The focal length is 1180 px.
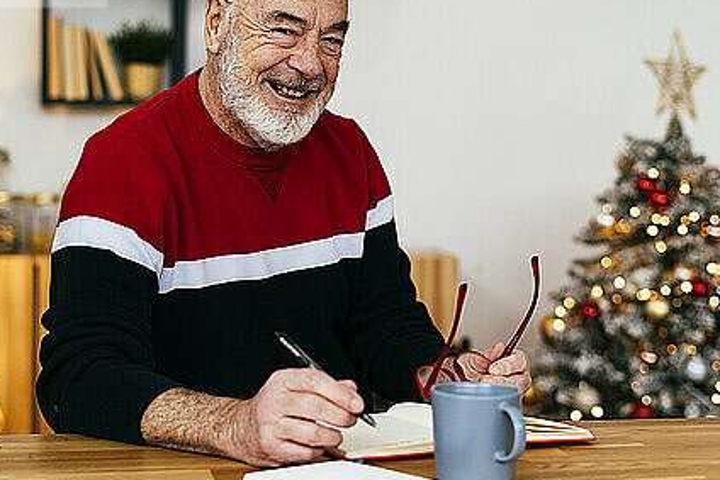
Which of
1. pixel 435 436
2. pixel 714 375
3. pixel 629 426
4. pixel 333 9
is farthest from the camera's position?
pixel 714 375

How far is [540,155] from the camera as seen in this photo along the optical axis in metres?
4.16

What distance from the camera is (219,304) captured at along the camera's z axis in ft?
6.03

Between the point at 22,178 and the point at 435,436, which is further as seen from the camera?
the point at 22,178

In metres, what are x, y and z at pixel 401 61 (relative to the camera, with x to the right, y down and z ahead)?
(0.14, -0.61, 4.04)

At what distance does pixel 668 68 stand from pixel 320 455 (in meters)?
3.23

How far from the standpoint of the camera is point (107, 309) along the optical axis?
63.2 inches

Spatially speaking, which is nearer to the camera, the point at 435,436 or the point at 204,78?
the point at 435,436

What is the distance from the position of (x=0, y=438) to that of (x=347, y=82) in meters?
2.74

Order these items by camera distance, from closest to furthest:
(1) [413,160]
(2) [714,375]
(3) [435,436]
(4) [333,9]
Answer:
(3) [435,436]
(4) [333,9]
(2) [714,375]
(1) [413,160]

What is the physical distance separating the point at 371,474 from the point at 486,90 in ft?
9.94

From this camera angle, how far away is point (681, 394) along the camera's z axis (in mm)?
3426

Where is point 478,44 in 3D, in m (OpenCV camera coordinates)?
(0.41, -0.67, 4.08)

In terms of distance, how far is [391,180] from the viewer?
4052 millimetres

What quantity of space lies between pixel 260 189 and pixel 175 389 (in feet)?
1.71

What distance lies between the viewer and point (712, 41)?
4.25 meters

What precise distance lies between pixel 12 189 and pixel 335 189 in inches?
82.2

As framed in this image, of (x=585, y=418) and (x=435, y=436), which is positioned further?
(x=585, y=418)

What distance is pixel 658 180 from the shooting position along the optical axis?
11.7 feet

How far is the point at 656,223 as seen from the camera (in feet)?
11.5

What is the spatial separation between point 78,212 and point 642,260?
7.34 ft

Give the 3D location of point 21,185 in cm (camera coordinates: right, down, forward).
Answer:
(-109, -18, 383)

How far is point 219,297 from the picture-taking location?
184 cm
